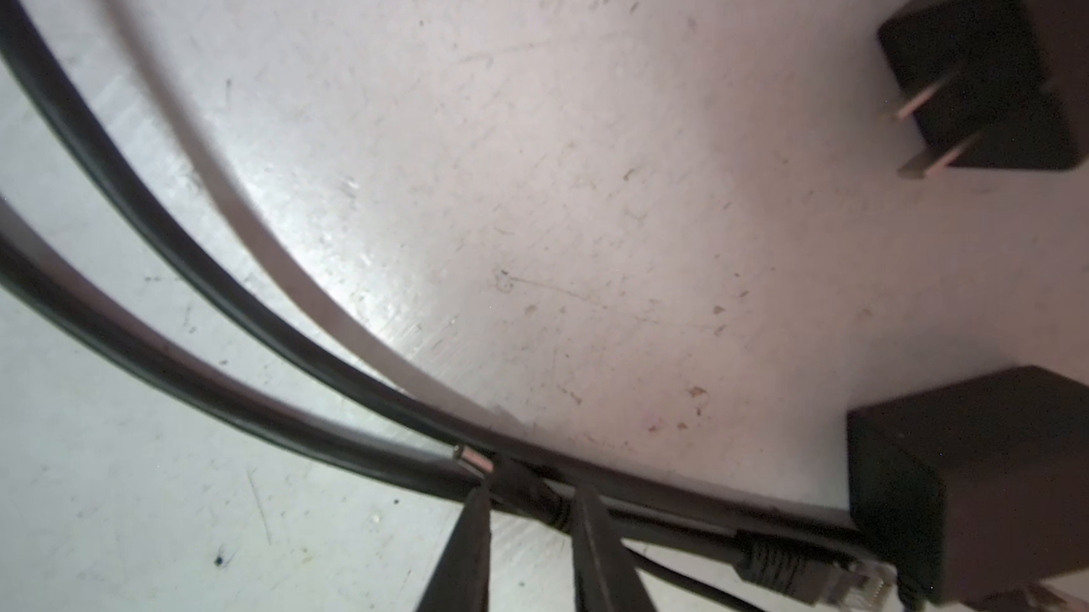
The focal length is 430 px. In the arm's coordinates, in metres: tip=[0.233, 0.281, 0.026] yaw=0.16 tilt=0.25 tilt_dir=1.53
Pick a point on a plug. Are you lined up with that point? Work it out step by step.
Plug: at (520, 483)
Where the gripper would land: (518, 478)
Error right in the image ≈ 0.001 m
Error up in the image ≈ -0.001 m
Image right, in the arm's axes = (cos(yaw), sin(yaw)) = (cos(0.16), sin(0.16)) = (0.987, 0.159)
Image up, in the arm's axes = (-sin(yaw), cos(yaw)) = (-0.159, 0.987)
Move = error right × image right + error up × image up = 0.001 × (0.987, 0.159) + (-0.001) × (-0.159, 0.987) = (0.001, -0.001) m
Goal = tip + move = (0.233, 0.281) + (0.001, -0.001) = (0.234, 0.280) m
Distance to move = √(0.001² + (-0.001)²) = 0.001 m
Lined up (within 0.02 m)? 0.001 < 0.02, so yes
